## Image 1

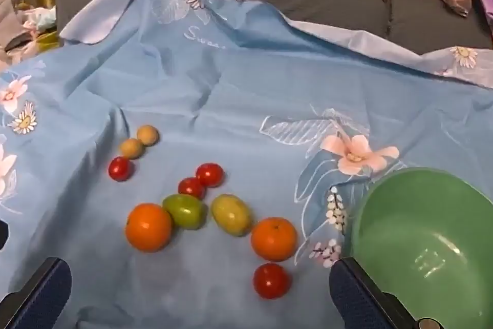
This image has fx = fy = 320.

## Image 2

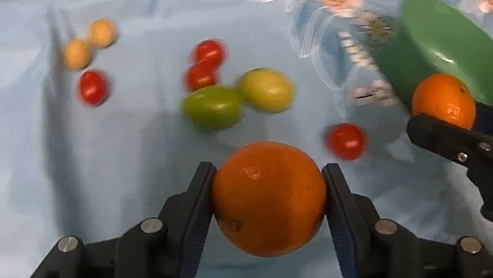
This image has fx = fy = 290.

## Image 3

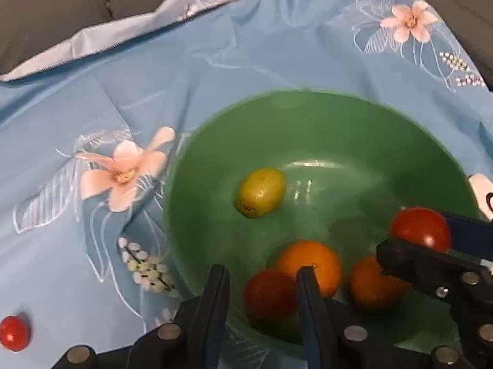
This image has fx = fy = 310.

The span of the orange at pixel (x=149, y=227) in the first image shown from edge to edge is 44 mm.
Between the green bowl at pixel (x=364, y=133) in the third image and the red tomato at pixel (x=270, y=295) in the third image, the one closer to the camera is the red tomato.
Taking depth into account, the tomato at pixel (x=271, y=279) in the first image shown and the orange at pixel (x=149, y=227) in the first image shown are 117 mm apart.
